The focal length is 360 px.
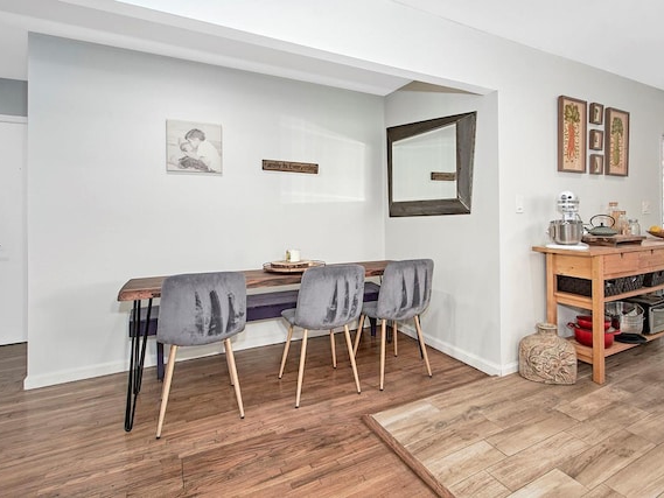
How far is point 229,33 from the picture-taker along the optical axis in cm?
180

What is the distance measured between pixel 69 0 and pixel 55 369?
2.33 metres

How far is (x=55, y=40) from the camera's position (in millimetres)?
2500

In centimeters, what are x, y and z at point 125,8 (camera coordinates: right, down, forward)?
(-91, -106, 160)

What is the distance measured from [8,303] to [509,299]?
4.34m

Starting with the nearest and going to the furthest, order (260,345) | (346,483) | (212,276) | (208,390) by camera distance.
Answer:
1. (346,483)
2. (212,276)
3. (208,390)
4. (260,345)

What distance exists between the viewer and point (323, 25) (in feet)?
6.42

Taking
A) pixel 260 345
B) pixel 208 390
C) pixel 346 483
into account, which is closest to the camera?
pixel 346 483

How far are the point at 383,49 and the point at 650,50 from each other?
222 centimetres

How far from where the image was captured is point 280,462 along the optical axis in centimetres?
171

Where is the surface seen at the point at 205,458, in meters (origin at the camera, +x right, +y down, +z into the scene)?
(-0.61, 1.01, 1.74)

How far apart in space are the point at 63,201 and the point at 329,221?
6.84ft

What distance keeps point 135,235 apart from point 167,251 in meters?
0.25

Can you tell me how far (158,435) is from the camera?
6.24ft

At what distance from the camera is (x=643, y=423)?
1885 millimetres

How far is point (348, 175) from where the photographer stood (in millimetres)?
3552

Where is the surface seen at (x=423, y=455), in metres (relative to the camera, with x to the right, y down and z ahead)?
(0.43, 0.97, 1.69)

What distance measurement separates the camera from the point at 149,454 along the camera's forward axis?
1783 mm

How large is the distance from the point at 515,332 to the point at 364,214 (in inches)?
68.9

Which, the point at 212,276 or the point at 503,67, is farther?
the point at 503,67

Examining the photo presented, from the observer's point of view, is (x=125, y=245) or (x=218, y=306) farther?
(x=125, y=245)

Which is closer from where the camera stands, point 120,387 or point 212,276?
point 212,276

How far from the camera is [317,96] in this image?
11.0ft
